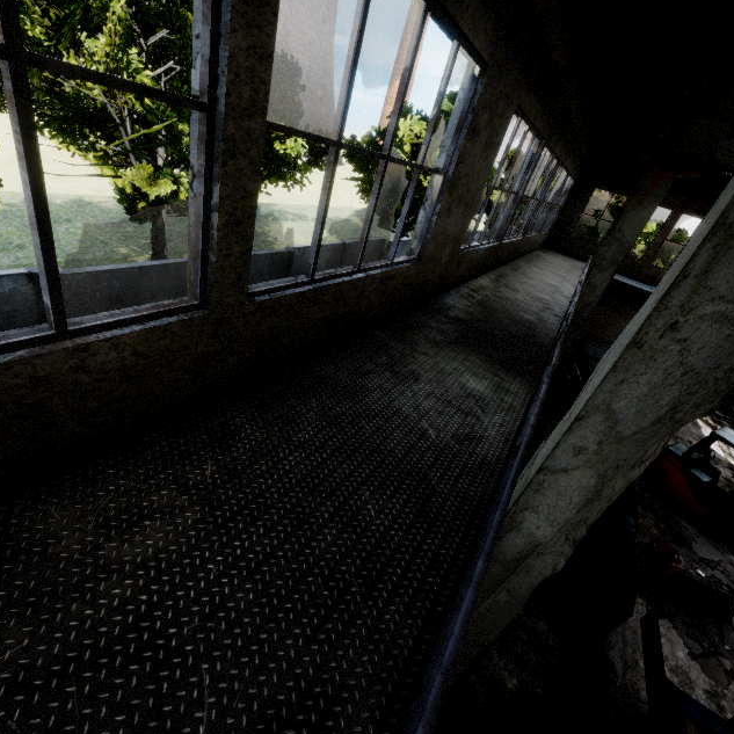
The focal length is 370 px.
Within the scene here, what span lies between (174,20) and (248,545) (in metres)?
14.3

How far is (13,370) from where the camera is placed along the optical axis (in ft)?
6.32

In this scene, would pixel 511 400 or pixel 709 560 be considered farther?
pixel 709 560

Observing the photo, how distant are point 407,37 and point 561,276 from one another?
74.4 m

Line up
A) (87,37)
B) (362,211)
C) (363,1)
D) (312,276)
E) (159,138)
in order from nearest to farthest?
(363,1), (312,276), (87,37), (159,138), (362,211)

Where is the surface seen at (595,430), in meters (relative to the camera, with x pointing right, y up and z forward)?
(1.28, -0.36, 2.07)

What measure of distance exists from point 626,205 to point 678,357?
62.5 feet

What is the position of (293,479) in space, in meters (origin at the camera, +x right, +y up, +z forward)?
(-0.57, -0.88, 2.89)

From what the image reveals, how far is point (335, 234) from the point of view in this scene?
29.8 meters

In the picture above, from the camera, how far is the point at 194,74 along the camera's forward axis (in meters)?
2.23

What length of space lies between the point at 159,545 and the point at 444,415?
294 centimetres

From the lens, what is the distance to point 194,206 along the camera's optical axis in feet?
8.51

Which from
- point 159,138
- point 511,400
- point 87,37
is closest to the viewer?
point 511,400

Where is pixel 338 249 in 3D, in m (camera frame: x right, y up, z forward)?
(-0.97, 3.97, 12.56)

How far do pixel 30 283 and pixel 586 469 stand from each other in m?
7.75

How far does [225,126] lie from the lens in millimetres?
2255

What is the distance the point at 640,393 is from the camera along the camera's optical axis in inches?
75.0

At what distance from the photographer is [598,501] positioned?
2194mm

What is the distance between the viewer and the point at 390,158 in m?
4.04

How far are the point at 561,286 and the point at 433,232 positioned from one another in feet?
28.5

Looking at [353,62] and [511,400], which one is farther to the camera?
[511,400]

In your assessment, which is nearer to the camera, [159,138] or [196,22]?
[196,22]

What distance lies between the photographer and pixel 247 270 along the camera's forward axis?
297 centimetres
